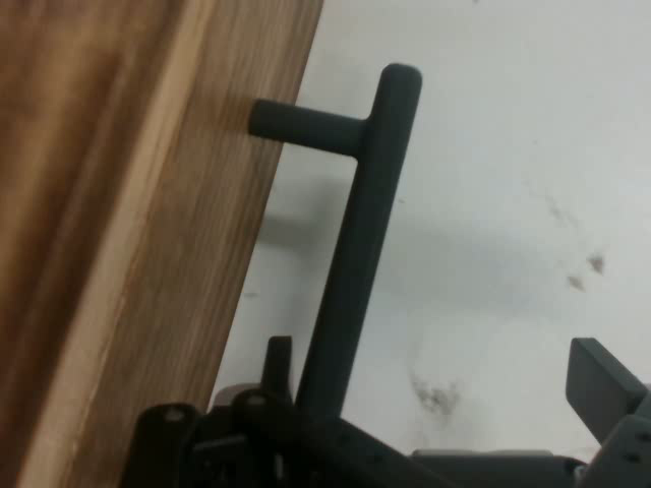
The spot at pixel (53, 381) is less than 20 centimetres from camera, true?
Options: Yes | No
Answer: Yes
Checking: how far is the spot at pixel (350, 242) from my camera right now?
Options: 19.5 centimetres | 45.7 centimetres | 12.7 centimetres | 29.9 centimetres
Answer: 19.5 centimetres
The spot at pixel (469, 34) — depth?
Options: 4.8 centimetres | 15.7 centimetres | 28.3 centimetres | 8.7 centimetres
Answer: 28.3 centimetres
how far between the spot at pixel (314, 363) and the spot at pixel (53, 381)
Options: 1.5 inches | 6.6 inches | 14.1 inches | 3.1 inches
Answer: 3.1 inches
